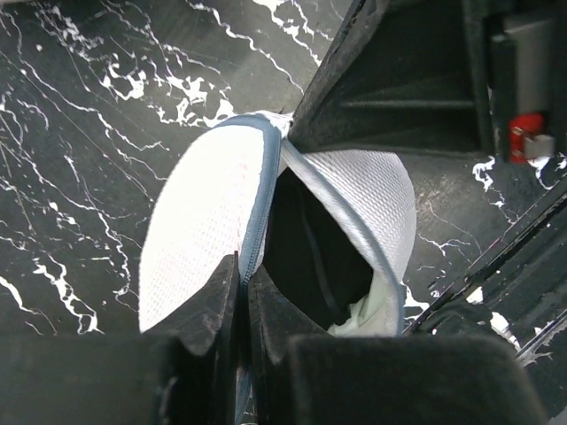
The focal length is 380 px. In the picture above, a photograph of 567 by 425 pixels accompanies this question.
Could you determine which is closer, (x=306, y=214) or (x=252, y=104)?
(x=306, y=214)

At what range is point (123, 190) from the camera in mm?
334

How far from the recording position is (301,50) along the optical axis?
32.5cm

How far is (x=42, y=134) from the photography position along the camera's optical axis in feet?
1.10

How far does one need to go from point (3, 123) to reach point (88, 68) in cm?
9.8

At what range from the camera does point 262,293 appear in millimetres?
101

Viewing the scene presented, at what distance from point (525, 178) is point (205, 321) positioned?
0.33 m

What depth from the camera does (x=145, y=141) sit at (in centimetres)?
33.2

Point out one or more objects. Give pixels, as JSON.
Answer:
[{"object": "pale mint bra", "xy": [354, 314]}]

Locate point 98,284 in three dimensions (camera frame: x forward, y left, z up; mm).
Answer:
(339, 171, -67)

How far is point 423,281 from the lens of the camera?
33.1 centimetres

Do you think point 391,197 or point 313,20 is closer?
point 391,197

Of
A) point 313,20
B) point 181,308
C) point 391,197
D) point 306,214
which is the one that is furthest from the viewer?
point 313,20

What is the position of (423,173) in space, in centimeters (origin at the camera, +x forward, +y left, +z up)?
(32.7, -11.5, 3.2)

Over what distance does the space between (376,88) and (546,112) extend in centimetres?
5.1

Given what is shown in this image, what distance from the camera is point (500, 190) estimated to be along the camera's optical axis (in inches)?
12.84

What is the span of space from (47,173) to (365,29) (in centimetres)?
32.8

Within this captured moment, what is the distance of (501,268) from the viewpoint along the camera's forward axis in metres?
0.33
